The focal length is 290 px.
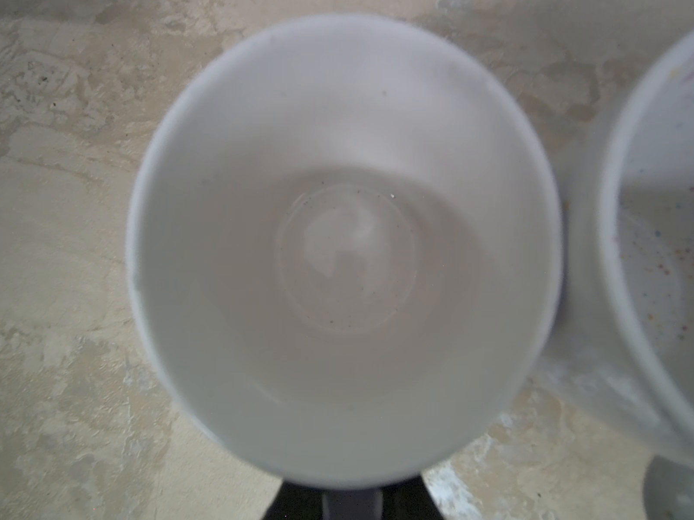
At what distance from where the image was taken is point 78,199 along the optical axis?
187mm

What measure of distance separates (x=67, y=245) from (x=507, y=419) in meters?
0.261

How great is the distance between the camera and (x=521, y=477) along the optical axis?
0.127 meters

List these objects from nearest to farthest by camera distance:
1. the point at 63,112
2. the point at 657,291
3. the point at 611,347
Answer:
the point at 611,347
the point at 657,291
the point at 63,112

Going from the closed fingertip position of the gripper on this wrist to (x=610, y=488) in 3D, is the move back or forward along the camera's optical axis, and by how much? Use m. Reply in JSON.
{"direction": "forward", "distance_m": 0.026}

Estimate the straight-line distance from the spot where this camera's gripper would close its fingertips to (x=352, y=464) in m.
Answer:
0.037

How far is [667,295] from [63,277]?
0.311 metres

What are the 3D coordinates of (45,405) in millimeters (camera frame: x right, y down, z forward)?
(-171, 77, 170)

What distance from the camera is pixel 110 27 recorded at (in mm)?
204

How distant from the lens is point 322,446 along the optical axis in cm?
6.3

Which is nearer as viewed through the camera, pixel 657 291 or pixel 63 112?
pixel 657 291

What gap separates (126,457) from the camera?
15.7cm

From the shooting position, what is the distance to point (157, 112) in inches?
7.35

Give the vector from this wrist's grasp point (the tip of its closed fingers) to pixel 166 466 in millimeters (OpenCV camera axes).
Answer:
(-93, 50, 58)

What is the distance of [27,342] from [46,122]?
0.447 feet

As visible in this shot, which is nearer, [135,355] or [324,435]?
[324,435]

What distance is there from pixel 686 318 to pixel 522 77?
4.97 inches

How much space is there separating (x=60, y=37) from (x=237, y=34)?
139mm

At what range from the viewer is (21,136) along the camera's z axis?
203mm

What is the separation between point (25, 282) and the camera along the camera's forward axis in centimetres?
18.4

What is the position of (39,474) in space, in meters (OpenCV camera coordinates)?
(-0.168, 0.110, 0.164)

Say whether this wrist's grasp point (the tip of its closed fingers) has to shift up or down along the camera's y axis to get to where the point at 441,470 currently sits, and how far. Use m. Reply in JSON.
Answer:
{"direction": "down", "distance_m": 0.039}

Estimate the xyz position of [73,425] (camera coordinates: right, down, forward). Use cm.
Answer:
(-15.1, 8.6, 16.5)

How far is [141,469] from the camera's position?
15.5 cm

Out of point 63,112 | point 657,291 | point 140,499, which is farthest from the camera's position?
point 63,112

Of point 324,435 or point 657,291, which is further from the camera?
point 657,291

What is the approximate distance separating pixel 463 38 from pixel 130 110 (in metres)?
0.208
